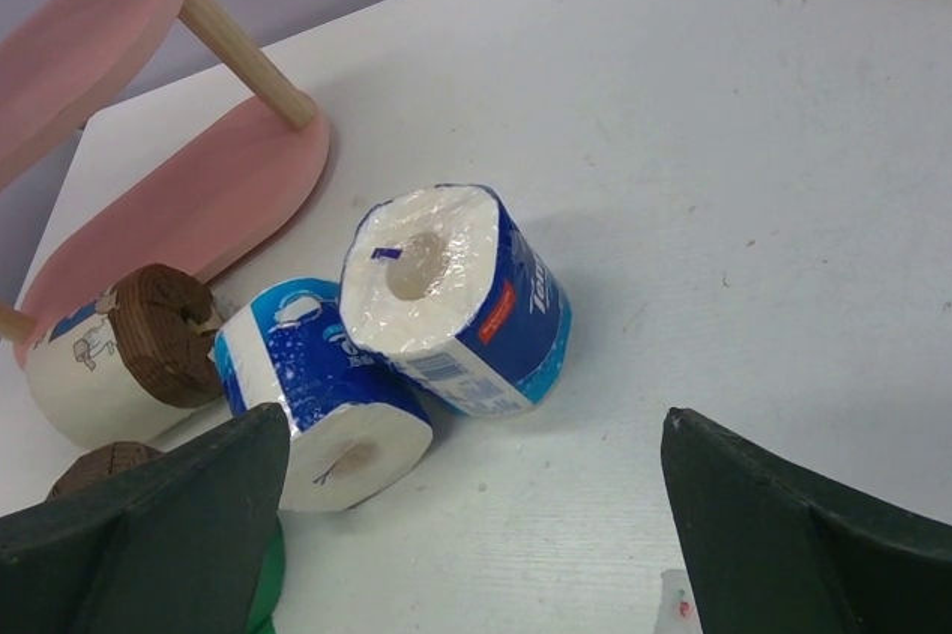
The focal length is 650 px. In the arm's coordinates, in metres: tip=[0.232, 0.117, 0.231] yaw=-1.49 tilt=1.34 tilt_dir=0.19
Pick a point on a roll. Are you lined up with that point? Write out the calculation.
Roll: pixel (452, 296)
Spot straight below the gripper: (670, 546)
Error right in the picture: about -0.075 m
Error up in the picture: about 0.112 m
Picture right, in the arm's axes = (cos(yaw), sin(yaw)) = (cos(-1.49), sin(-1.49)) = (0.081, -0.997)
Picture up, in the arm's axes = (-sin(yaw), cos(yaw)) = (0.997, 0.081)
Move = error right * picture right + error up * picture up = -0.075 * (0.081, -0.997) + 0.112 * (0.997, 0.081) = (0.106, 0.084) m
New position = tip + move = (0.232, 0.117) + (0.106, 0.084) = (0.338, 0.201) m
Length of the move = sqrt(0.106^2 + 0.084^2) = 0.135 m
Lined up (within 0.02 m)? 0.135 >= 0.02, so no
